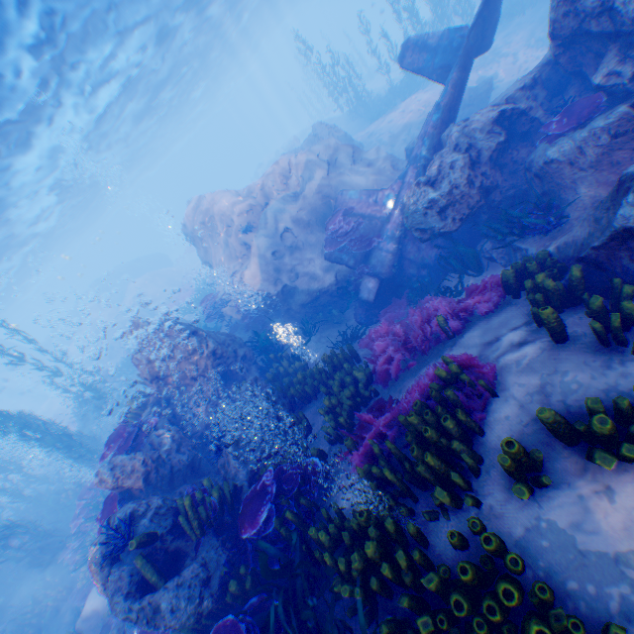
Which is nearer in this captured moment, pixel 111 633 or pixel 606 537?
pixel 606 537

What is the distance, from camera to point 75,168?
975 inches

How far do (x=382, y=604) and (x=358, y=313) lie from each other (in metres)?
8.32

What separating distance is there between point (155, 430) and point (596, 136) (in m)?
11.8

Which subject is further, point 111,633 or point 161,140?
point 161,140

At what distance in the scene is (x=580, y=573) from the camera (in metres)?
2.94

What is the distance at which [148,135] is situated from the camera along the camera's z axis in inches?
1384

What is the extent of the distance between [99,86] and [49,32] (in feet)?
23.2

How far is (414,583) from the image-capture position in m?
3.41

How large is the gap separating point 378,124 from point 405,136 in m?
3.16

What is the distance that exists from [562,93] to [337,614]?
11794 mm

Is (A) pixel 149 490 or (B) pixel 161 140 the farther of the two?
(B) pixel 161 140

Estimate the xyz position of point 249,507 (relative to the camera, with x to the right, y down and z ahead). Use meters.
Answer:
(-1.08, 3.04, 5.05)

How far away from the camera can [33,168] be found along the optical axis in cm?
1886

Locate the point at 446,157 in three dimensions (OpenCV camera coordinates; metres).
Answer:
(3.26, -4.04, 8.00)

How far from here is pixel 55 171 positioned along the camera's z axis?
72.2ft

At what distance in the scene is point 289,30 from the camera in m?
62.2

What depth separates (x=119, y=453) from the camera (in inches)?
312

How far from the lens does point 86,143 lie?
73.9 ft

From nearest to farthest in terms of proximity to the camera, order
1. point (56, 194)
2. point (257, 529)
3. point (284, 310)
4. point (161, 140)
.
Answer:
point (257, 529), point (284, 310), point (56, 194), point (161, 140)

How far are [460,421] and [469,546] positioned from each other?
1465mm

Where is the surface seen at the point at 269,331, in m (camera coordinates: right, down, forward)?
(-1.67, 0.51, 11.28)

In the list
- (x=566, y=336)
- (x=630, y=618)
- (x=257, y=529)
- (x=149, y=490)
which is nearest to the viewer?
(x=630, y=618)
